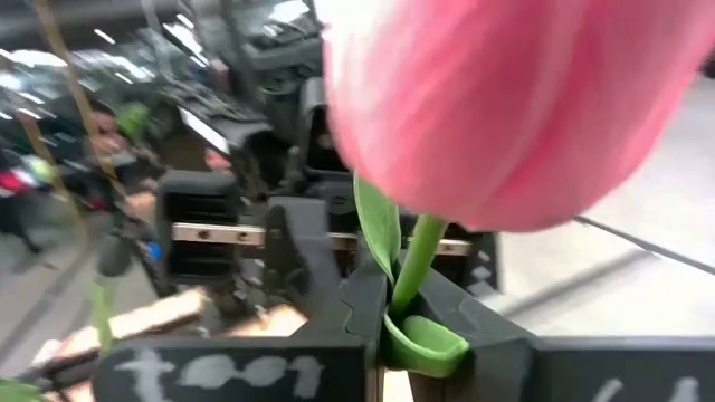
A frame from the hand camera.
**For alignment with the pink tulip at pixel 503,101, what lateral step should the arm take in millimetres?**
right 12 mm

